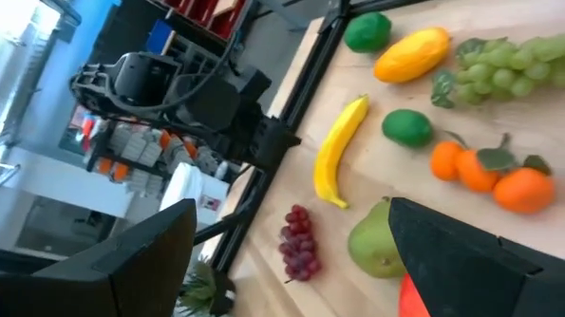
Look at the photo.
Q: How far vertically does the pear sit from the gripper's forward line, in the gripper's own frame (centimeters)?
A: 15 down
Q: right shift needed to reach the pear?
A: Yes
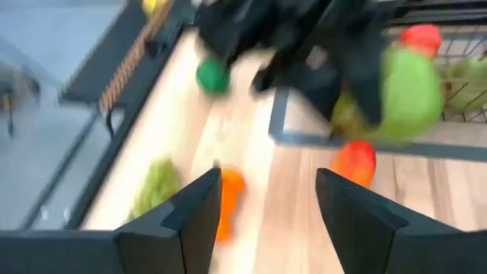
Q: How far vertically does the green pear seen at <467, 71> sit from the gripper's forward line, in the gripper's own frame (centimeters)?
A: 3 up
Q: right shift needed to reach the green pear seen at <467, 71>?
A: Yes
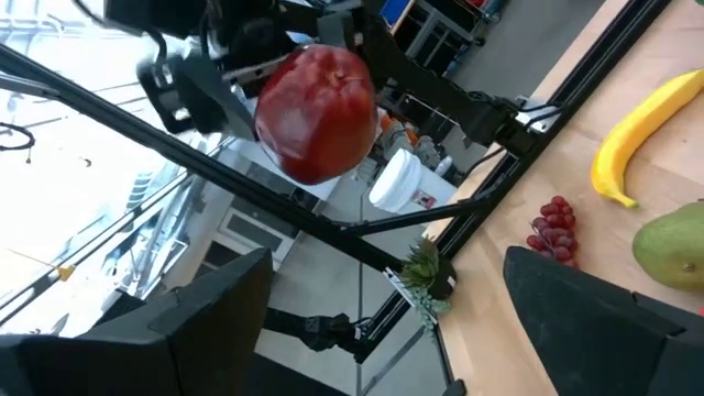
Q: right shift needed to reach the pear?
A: Yes
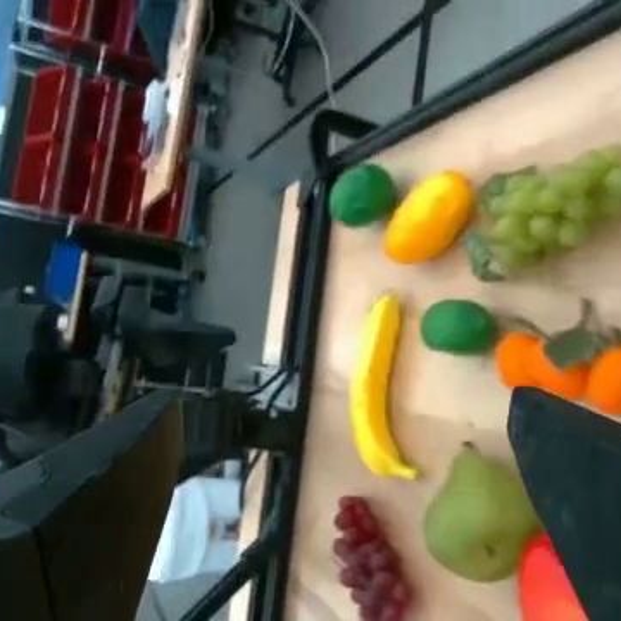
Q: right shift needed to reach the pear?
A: Yes
